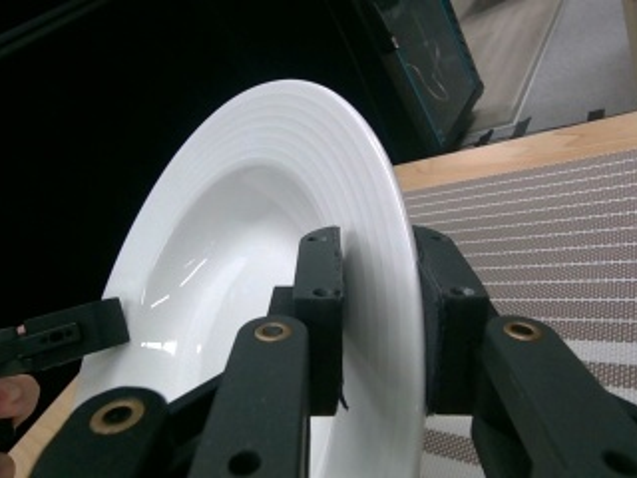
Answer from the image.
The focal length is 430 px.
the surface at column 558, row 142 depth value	32cm
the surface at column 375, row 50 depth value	134cm
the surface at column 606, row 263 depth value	22cm
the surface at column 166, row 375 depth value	20cm
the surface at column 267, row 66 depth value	138cm
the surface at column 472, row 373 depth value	8cm
